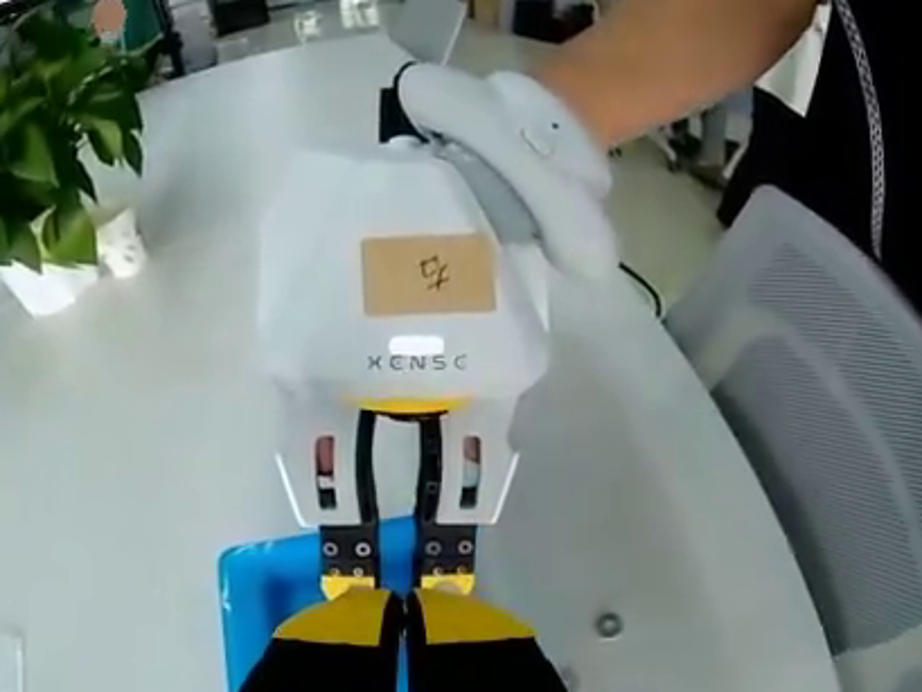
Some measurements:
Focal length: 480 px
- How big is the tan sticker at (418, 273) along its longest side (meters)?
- 0.026 meters.
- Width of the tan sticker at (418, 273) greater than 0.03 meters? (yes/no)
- No.
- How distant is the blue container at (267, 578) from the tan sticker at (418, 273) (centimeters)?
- 23.6 centimeters.
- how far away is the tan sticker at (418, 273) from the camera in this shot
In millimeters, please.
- 90 millimeters.
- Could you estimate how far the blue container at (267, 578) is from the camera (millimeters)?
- 260 millimeters.
